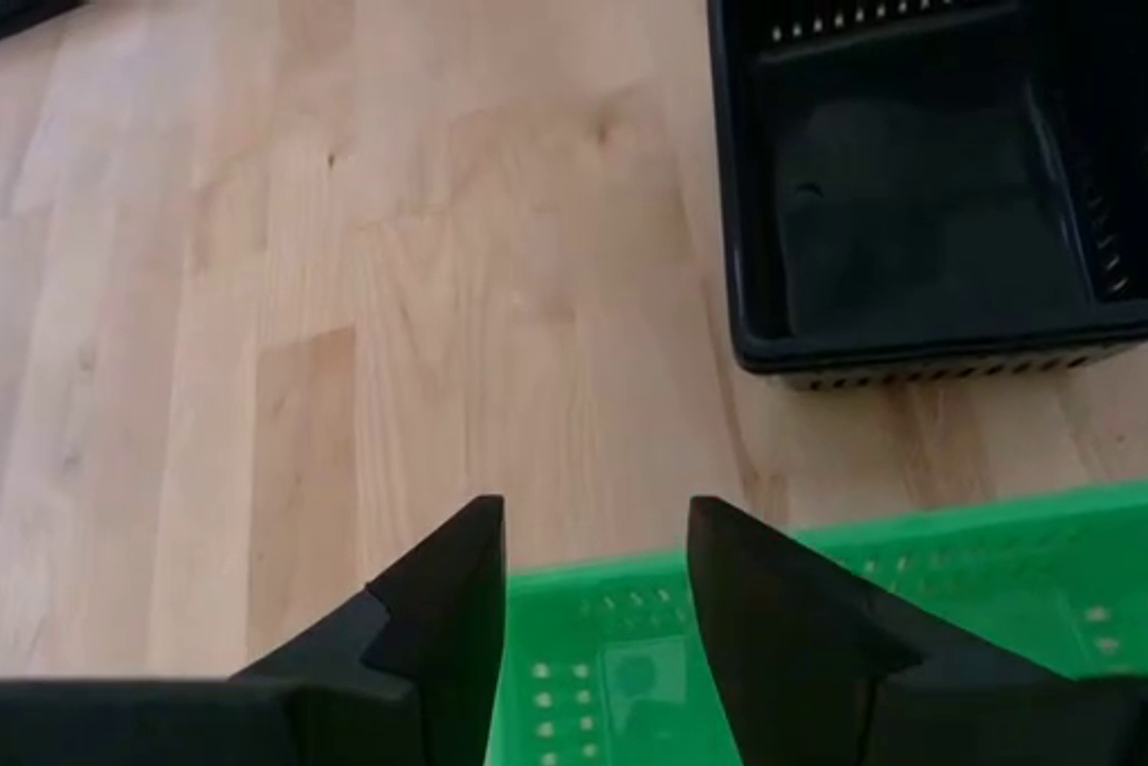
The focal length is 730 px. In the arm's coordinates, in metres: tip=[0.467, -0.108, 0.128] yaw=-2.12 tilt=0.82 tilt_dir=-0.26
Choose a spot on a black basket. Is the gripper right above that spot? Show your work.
Black basket: at (985, 147)
Spot straight below the gripper: (693, 639)
Gap right in the picture ≈ 0.112 m
Gap up in the picture ≈ 0.151 m
Picture right, in the arm's axes = (cos(yaw), sin(yaw)) = (cos(-2.12), sin(-2.12)) = (-0.522, -0.853)
Picture up, in the arm's axes = (-sin(yaw), cos(yaw)) = (0.853, -0.522)
Move = gap right × picture right + gap up × picture up = 0.112 × (-0.522, -0.853) + 0.151 × (0.853, -0.522) = (0.070, -0.174) m
Goal = tip + move = (0.467, -0.108) + (0.070, -0.174) = (0.537, -0.282) m
Distance to move = √(0.070² + (-0.174)²) = 0.188 m
Lined up (within 0.02 m)? 0.188 ≥ 0.02, so no
